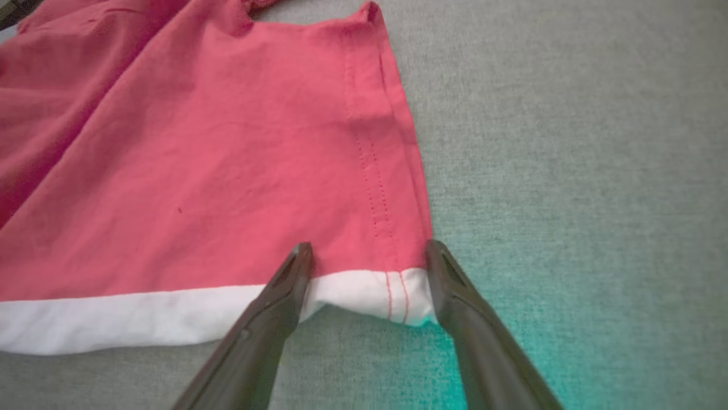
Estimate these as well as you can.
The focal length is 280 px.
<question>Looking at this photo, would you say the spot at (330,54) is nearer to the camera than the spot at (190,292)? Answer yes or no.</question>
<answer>No</answer>
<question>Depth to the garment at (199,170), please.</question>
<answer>Measured from the camera, the garment at (199,170) is 12.2 cm away.</answer>
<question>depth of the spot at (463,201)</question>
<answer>The estimated depth of the spot at (463,201) from the camera is 10.6 cm.</answer>
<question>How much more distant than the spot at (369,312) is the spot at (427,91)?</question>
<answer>The spot at (427,91) is farther from the camera than the spot at (369,312) by 2.9 cm.</answer>
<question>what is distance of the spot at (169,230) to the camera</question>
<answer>Looking through the camera, the spot at (169,230) is about 11.5 cm away.</answer>
